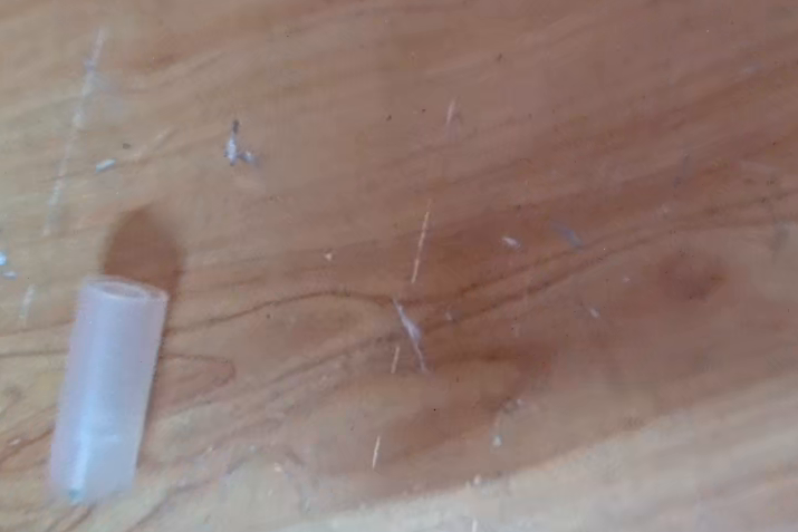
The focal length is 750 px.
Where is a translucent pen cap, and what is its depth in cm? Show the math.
Pixel: (116, 336)
Opposite edges: (85, 502), (126, 279)
Apparent size = sqrt((126 - 85)^2 + (502 - 279)^2) = 227 px
True size: about 3.7 cm
Distance from the camera = focal length * true size / apparent size = 750 * 3.7 / 227 = 12.2 cm
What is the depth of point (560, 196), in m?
0.125
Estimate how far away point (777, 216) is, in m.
0.120
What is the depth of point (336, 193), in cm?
13.2
